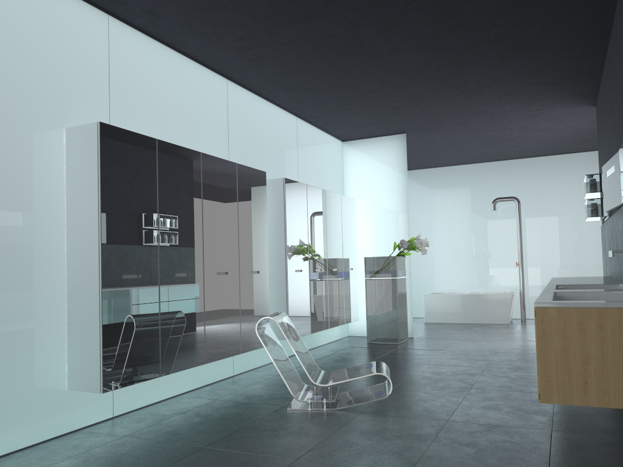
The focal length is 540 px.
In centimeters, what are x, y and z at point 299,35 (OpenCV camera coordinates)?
(-13, -222, 572)

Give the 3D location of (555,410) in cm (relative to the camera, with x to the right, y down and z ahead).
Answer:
(216, 146, 477)

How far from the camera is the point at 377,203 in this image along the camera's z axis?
10183 millimetres

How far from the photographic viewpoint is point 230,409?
5.12 metres

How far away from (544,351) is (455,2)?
357 centimetres

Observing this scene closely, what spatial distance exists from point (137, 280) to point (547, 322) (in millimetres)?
3333

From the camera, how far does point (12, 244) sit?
4110mm

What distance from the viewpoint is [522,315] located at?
39.1 feet

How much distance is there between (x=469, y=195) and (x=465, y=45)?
750 cm

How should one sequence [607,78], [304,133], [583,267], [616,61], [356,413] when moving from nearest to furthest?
1. [356,413]
2. [616,61]
3. [607,78]
4. [304,133]
5. [583,267]

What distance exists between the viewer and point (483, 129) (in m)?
9.90

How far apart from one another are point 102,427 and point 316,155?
5950 millimetres

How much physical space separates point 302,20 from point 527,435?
4.27 m

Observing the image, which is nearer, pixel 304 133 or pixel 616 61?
pixel 616 61

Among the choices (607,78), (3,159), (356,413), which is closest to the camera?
(3,159)

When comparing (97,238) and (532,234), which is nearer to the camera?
(97,238)

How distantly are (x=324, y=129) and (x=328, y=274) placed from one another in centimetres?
271

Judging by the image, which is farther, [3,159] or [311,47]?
[311,47]

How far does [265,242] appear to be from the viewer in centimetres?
682

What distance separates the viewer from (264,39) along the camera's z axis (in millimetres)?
5783

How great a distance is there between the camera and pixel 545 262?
1244cm

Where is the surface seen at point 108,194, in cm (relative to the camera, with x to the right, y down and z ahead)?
(-169, -42, 448)

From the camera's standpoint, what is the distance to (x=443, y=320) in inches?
481
